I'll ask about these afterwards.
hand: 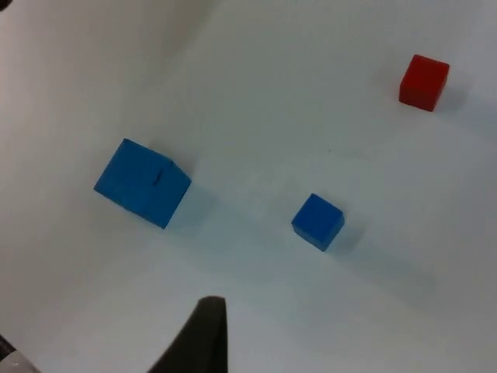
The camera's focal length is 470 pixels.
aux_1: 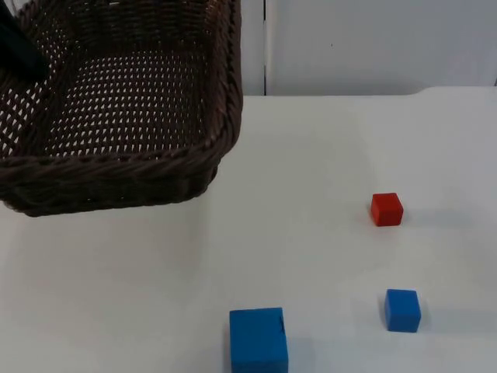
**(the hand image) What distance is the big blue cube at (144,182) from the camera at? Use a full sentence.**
Seen from the camera, the big blue cube at (144,182) lies at a depth of 0.369 metres.

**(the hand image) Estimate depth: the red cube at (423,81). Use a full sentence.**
From where the picture was taken, the red cube at (423,81) is about 0.376 metres away.

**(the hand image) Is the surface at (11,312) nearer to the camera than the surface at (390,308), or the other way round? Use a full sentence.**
Comparing the surface at (390,308) and the surface at (11,312), the smaller distance from the camera belongs to the surface at (390,308).

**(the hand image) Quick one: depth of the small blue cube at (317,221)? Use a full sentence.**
By my estimate, the small blue cube at (317,221) is 0.354 metres from the camera.

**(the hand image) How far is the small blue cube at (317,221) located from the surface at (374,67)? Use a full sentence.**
The vector from the small blue cube at (317,221) to the surface at (374,67) has a length of 0.160 metres.

